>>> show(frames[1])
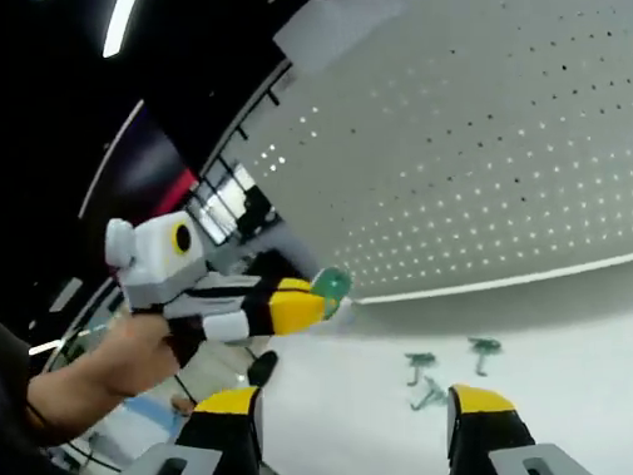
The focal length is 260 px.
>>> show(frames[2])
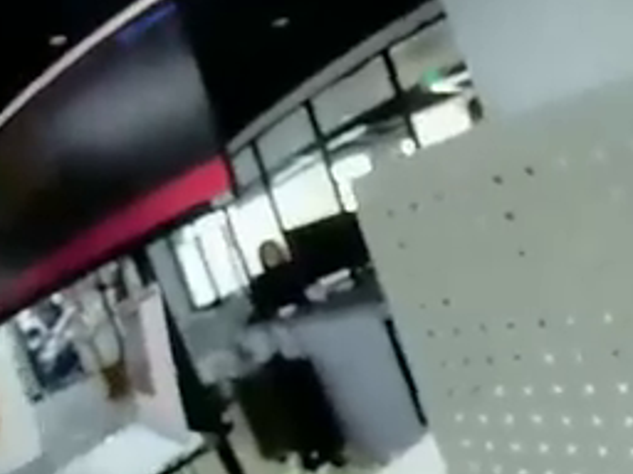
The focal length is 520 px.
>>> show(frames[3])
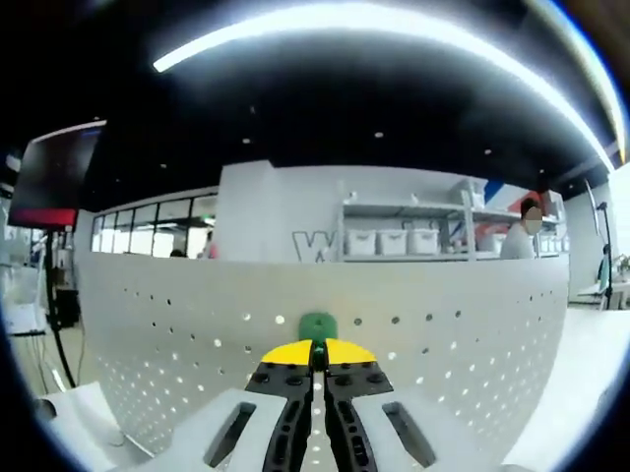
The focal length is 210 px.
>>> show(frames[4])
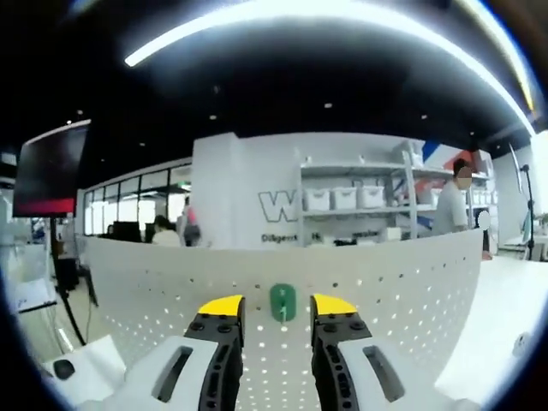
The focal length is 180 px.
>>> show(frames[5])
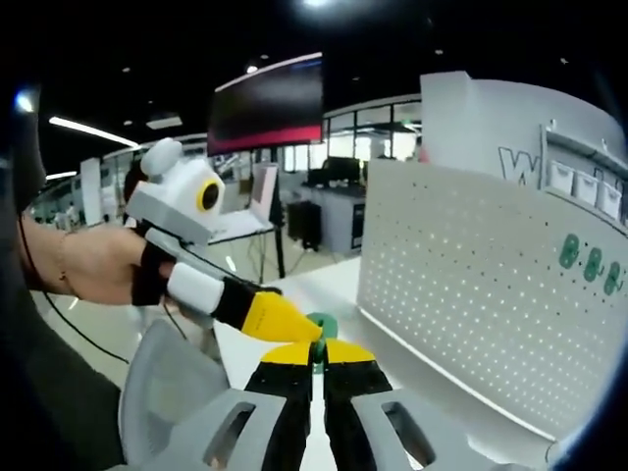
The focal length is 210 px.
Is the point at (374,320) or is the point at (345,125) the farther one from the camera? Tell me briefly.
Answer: That would be the point at (345,125).
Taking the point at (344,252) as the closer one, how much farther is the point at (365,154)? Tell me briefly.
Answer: Looks like 153.1 cm.
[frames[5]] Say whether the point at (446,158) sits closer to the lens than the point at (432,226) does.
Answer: No
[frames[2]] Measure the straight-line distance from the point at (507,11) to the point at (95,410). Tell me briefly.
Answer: roughly 426.3 cm
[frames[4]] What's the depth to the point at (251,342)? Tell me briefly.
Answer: Depth: 16.8 cm.
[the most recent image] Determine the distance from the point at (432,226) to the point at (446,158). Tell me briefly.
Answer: Around 253.6 cm, point to point.
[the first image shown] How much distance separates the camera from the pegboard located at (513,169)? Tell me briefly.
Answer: About 22.4 cm.
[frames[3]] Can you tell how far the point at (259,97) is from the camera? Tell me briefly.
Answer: 170.9 cm from the camera.
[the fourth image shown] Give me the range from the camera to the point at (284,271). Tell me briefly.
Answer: That's 16.9 cm.
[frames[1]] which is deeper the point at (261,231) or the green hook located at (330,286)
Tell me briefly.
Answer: the point at (261,231)
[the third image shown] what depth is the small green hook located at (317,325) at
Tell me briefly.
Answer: 12.5 cm from the camera.
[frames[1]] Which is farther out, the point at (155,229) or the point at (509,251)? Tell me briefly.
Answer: The point at (509,251) lies farther out.
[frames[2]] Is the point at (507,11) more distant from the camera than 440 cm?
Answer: No
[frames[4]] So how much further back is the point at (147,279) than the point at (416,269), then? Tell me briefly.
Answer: It's 3.1 cm farther away.
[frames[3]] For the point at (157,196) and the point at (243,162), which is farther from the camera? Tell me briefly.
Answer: Probably the point at (157,196).
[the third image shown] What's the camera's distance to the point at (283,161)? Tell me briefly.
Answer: Roughly 279.2 cm from the viewpoint.
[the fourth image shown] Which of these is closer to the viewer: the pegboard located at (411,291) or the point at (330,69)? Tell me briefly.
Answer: The pegboard located at (411,291) is closer.
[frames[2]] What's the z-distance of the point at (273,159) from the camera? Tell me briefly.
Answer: It's about 542.3 cm away.
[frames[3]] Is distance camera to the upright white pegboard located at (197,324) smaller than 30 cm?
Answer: Yes
